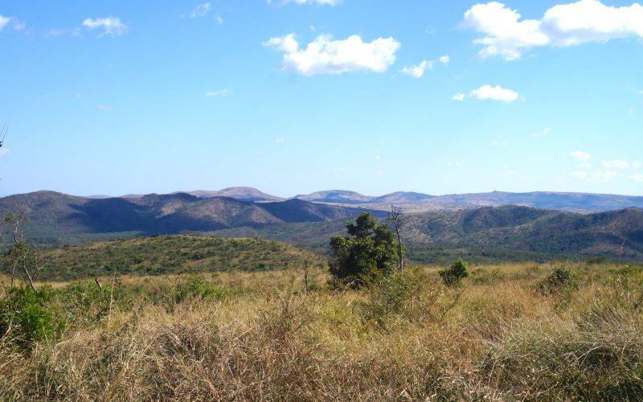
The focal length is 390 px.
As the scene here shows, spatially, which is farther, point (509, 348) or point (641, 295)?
point (641, 295)

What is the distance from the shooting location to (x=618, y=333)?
4473 millimetres

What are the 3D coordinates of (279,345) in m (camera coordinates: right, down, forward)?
(-0.51, 1.76, 4.70)

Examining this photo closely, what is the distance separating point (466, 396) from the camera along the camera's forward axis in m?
3.52

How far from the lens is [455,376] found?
12.6ft

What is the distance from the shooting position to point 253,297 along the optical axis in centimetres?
946

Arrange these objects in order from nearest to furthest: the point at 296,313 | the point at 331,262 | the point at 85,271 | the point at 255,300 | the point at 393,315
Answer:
the point at 296,313 < the point at 393,315 < the point at 255,300 < the point at 331,262 < the point at 85,271

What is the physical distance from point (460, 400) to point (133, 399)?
9.92 feet

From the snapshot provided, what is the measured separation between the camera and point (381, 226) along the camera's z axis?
860 inches

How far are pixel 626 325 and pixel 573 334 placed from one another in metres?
0.76

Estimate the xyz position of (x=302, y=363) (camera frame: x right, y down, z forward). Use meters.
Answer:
(-0.21, 1.82, 4.31)

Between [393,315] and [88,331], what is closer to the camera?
[88,331]

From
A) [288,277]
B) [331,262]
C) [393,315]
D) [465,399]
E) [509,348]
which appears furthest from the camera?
[288,277]

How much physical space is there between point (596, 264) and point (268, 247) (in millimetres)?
36950

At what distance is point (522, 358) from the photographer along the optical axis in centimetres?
434

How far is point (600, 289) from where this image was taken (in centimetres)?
761

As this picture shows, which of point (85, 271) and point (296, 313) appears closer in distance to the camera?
point (296, 313)

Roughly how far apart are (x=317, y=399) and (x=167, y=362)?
70.9 inches

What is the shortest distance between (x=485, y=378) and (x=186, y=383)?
3.08m

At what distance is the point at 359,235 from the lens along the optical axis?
22141mm

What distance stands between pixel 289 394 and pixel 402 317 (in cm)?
330

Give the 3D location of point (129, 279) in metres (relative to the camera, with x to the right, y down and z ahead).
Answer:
(-15.04, 6.15, 30.30)

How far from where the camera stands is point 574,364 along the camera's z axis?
3.98 m
